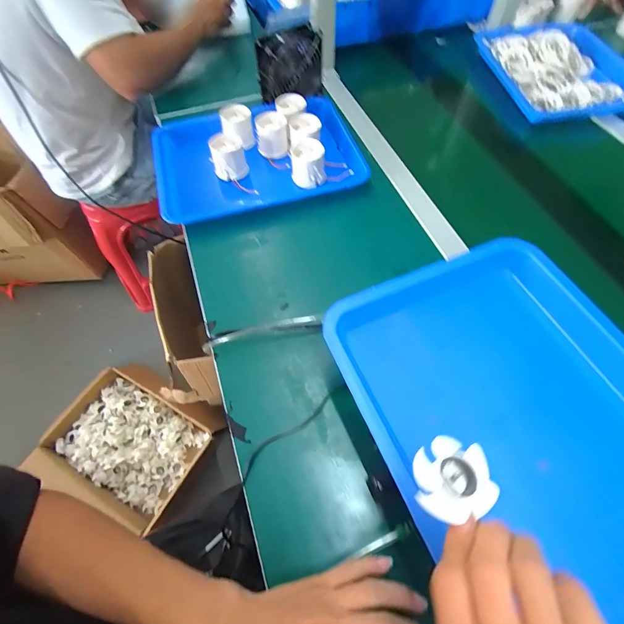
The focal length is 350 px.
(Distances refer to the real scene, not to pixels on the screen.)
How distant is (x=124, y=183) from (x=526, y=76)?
37.19 inches

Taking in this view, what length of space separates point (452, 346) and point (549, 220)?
98.6 centimetres

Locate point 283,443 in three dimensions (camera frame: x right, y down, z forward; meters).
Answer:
(-0.031, 0.145, 0.381)

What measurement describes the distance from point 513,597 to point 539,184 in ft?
4.01

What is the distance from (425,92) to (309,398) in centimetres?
116.7

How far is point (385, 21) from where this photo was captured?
823 millimetres

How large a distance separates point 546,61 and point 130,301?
59.30 inches

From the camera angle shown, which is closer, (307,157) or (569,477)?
(569,477)

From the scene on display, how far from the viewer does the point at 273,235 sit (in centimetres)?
55.6

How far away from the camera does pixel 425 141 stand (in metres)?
1.35

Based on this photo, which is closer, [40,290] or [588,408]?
[588,408]

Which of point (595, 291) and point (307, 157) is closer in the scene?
point (307, 157)

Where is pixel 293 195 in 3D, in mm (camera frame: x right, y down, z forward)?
(-30, -189, 560)

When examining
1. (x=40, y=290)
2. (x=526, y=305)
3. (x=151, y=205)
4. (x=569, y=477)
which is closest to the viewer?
(x=569, y=477)

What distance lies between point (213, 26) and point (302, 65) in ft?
1.04

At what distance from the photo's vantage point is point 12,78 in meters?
0.77

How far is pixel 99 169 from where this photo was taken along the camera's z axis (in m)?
0.84

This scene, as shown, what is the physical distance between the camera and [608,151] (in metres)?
0.91

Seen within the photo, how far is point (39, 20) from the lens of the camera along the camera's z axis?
2.479 feet

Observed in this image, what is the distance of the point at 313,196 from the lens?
561 millimetres

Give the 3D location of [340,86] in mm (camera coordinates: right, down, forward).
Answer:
(63, -490, 752)

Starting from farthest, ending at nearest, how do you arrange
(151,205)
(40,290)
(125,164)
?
(40,290)
(151,205)
(125,164)

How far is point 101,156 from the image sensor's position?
81.3 centimetres
